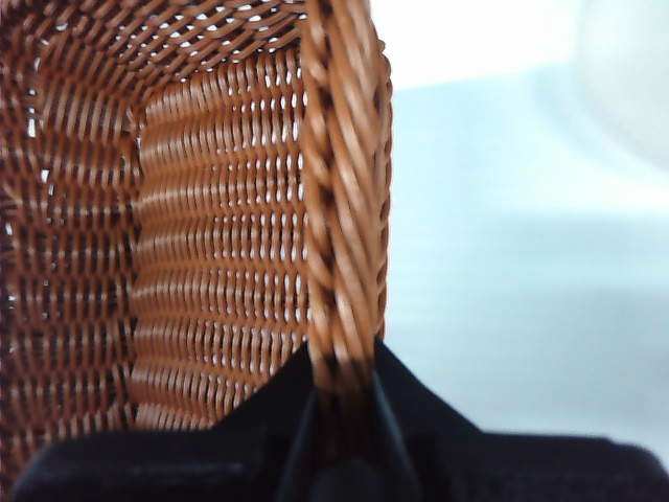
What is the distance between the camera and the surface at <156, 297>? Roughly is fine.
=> approx. 0.24 m
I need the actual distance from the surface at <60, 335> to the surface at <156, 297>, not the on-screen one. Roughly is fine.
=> approx. 0.05 m
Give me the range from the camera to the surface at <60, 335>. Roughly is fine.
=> approx. 0.24 m
